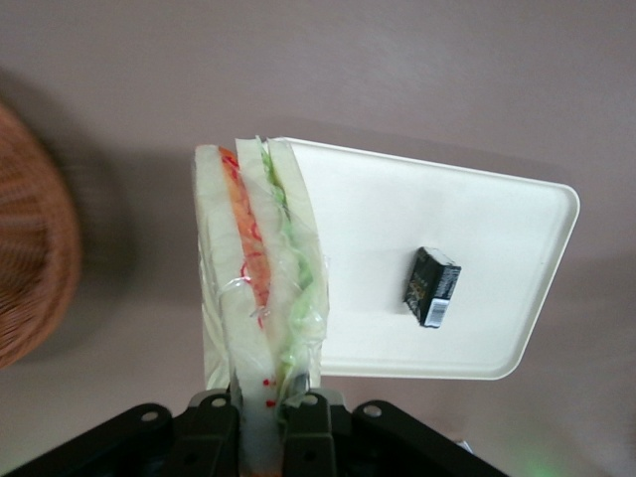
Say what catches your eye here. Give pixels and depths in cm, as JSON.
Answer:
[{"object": "sandwich", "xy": [259, 274], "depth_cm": 14.3}, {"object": "basket", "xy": [31, 268], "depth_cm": 36.2}, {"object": "tray", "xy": [378, 228], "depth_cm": 42.2}]

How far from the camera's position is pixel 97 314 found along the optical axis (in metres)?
0.403

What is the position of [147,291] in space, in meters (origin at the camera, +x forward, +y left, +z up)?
(0.403, 0.182, -0.050)

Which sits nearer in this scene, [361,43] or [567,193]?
[361,43]

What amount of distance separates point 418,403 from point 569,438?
0.282 m

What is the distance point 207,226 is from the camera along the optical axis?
0.150 metres

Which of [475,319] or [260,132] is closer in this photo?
[260,132]

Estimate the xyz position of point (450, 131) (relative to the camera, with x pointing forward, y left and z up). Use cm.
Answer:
(39.9, -13.5, 11.6)

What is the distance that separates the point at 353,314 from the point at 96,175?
0.303 meters

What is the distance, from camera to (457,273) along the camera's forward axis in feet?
1.305

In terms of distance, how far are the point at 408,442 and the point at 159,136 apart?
1.128 feet

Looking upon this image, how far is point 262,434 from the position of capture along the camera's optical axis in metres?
0.121

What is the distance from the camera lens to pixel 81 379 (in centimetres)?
42.6

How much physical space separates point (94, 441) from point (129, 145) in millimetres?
315

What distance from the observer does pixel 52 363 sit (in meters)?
0.413

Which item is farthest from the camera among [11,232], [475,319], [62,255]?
[475,319]

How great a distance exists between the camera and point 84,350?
0.415 m

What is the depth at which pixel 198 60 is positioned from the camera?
338mm
